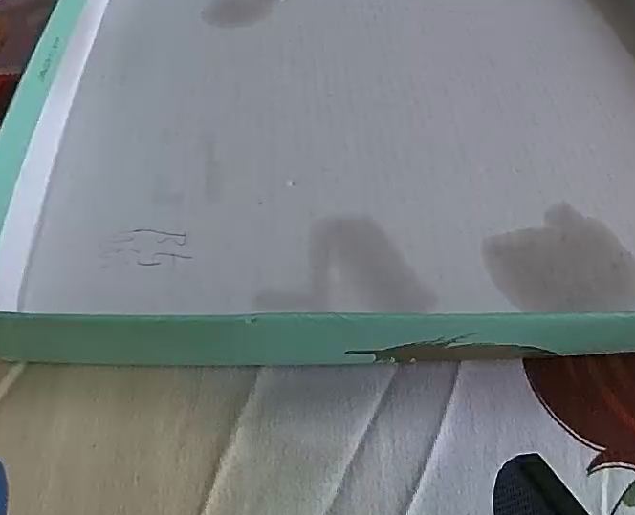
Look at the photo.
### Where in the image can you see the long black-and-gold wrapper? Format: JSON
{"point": null}

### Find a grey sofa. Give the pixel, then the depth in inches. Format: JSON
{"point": null, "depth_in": null}

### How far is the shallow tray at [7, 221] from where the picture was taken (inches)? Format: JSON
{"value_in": 6.3}

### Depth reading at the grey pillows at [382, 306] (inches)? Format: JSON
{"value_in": null}

